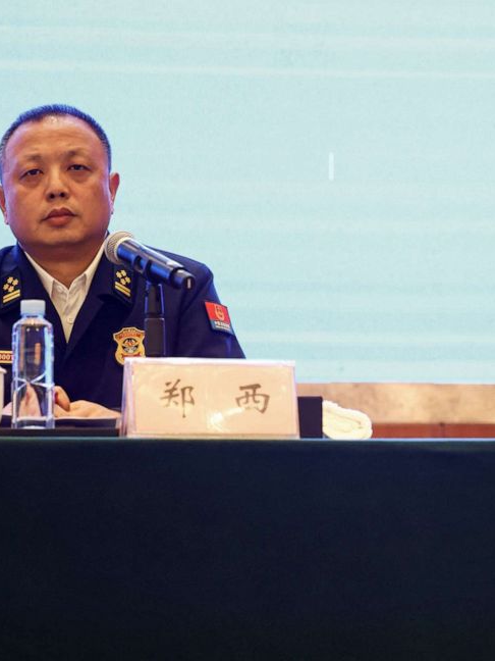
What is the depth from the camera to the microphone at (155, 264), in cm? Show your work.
Edge pixels: (106, 239), (192, 287)
Actual size across the view ≈ 12.2 cm
Apparent size = √((192 − 106)² + (287 − 239)²) = 98 px
Focal length ≈ 4630 px
Distance = focal length × actual size ÷ apparent size = 4630 × 12.2 ÷ 98 = 576.4 cm
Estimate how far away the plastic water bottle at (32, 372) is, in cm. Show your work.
Edge pixels: (33, 299), (32, 428)
Actual size across the view ≈ 15.8 cm
Apparent size = √((33 − 32)² + (428 − 299)²) = 129 px
Distance = focal length × actual size ÷ apparent size = 4630 × 15.8 ÷ 129 = 567.1 cm
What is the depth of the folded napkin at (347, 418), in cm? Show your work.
Edge pixels: (322, 422), (372, 422)
Actual size across the view ≈ 6.2 cm
Apparent size = 372 − 322 = 50 px
Distance = focal length × actual size ÷ apparent size = 4630 × 6.2 ÷ 50 = 574.1 cm
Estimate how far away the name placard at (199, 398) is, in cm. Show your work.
Edge pixels: (123, 398), (298, 398)
Actual size across the view ≈ 20.7 cm
Apparent size = 298 − 123 = 175 px
Distance = focal length × actual size ÷ apparent size = 4630 × 20.7 ÷ 175 = 547.7 cm
